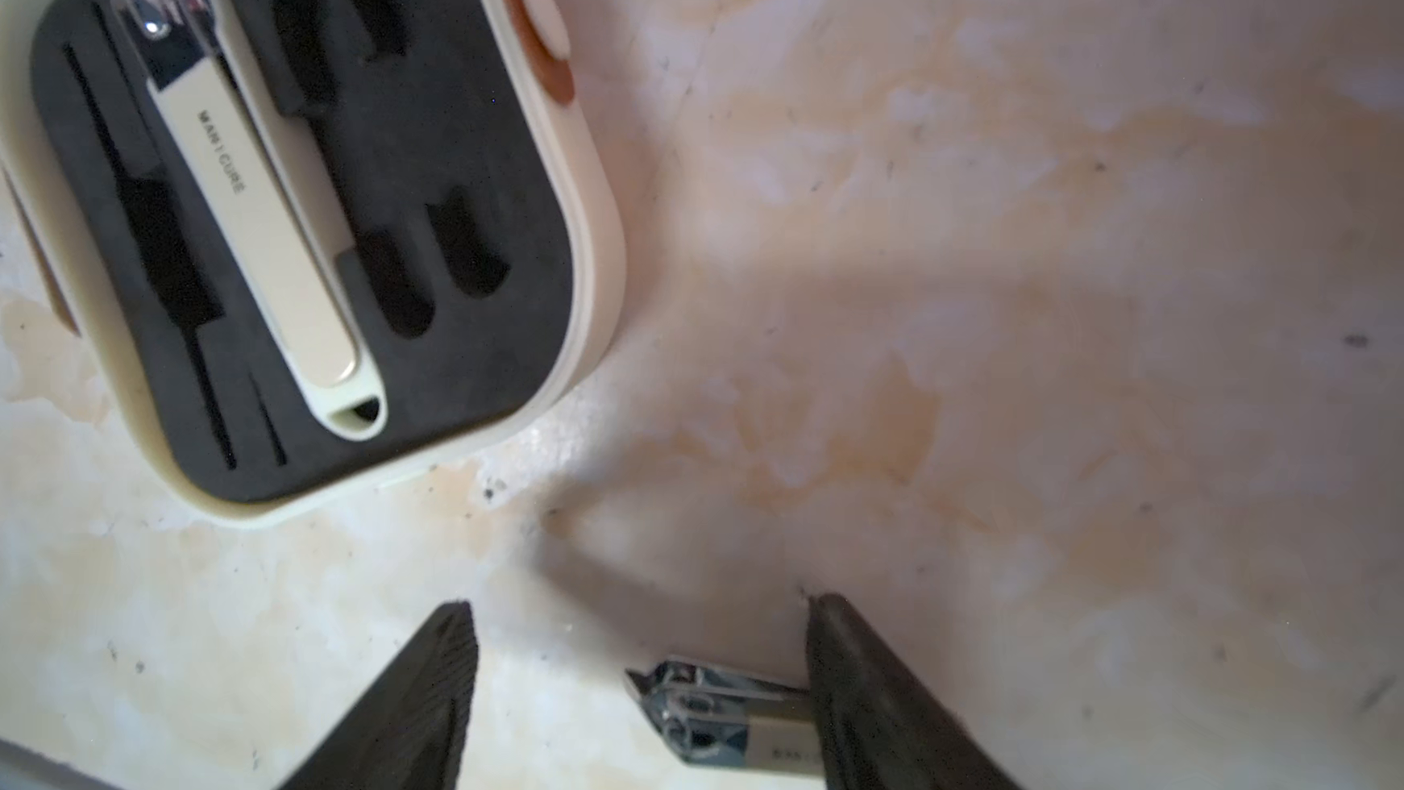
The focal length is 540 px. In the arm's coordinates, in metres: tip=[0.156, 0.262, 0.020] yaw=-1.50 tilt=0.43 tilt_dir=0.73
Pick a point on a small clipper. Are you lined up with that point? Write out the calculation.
Small clipper: pixel (719, 717)
Where the gripper would land: (651, 604)
Offset right in the image ≈ 0.014 m
Offset up in the image ≈ -0.013 m
Image right, in the arm's axes = (cos(yaw), sin(yaw)) = (cos(-1.50), sin(-1.50)) = (0.071, -0.997)
Image up, in the arm's axes = (-sin(yaw), cos(yaw)) = (0.997, 0.071)
Move = offset right · image right + offset up · image up = 0.014 · (0.071, -0.997) + (-0.013) · (0.997, 0.071) = (-0.012, -0.015) m
New position = tip + move = (0.156, 0.262) + (-0.012, -0.015) = (0.144, 0.247) m
Distance to move = √((-0.012)² + (-0.015)²) = 0.019 m
Lined up (within 0.02 m)? 0.019 < 0.02, so yes
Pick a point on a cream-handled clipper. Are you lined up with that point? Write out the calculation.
Cream-handled clipper: pixel (251, 198)
Where the gripper would land: (651, 604)
Offset right in the image ≈ -0.069 m
Offset up in the image ≈ 0.073 m
Image right, in the arm's axes = (cos(yaw), sin(yaw)) = (cos(-1.50), sin(-1.50)) = (0.071, -0.997)
Image up, in the arm's axes = (-sin(yaw), cos(yaw)) = (0.997, 0.071)
Move = offset right · image right + offset up · image up = -0.069 · (0.071, -0.997) + 0.073 · (0.997, 0.071) = (0.068, 0.074) m
New position = tip + move = (0.156, 0.262) + (0.068, 0.074) = (0.224, 0.336) m
Distance to move = √(0.068² + 0.074²) = 0.100 m
Lined up (within 0.02 m)? 0.100 ≥ 0.02, so no
